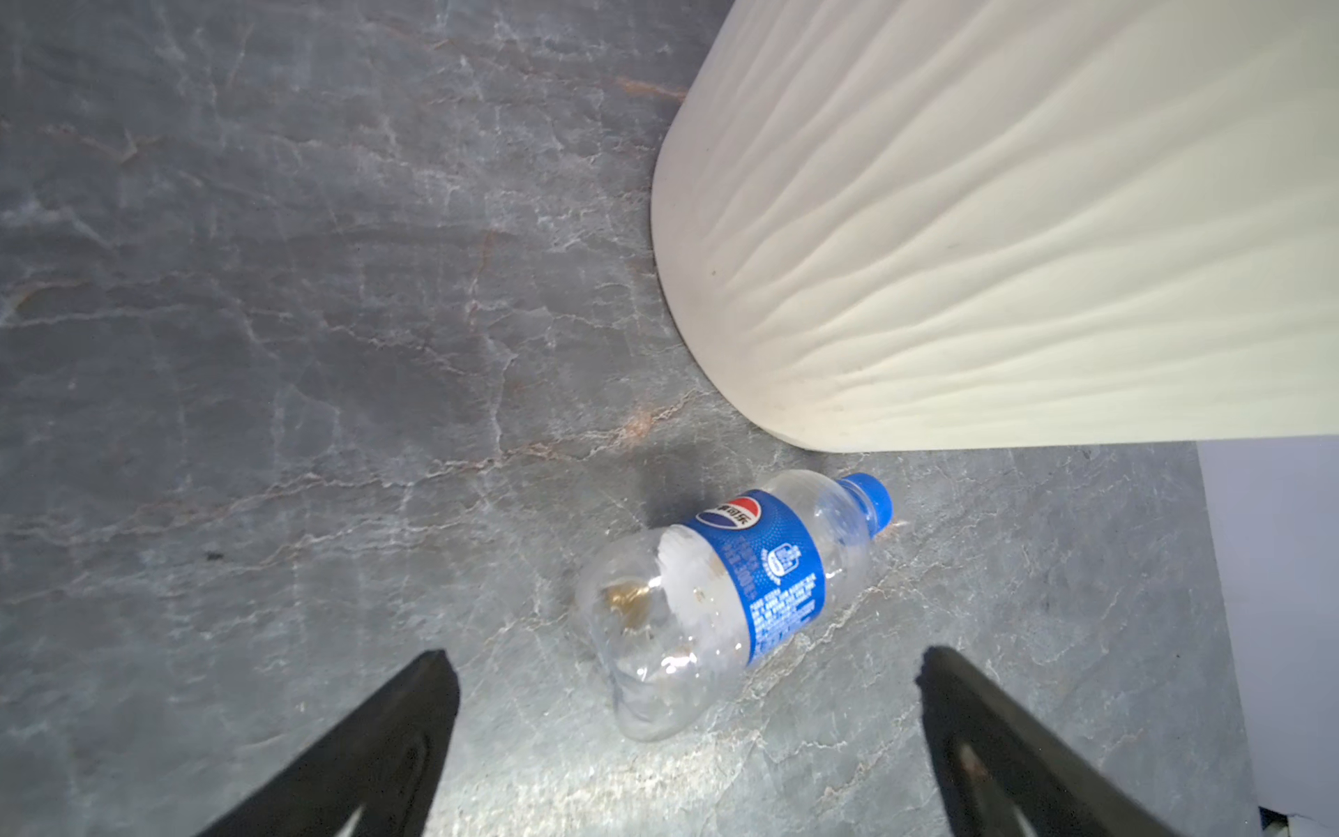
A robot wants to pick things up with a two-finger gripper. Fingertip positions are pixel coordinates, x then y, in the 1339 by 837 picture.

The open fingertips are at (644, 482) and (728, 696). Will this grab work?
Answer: Yes

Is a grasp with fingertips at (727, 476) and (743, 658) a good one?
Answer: No

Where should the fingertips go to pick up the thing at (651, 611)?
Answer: [[672, 476], [762, 670]]

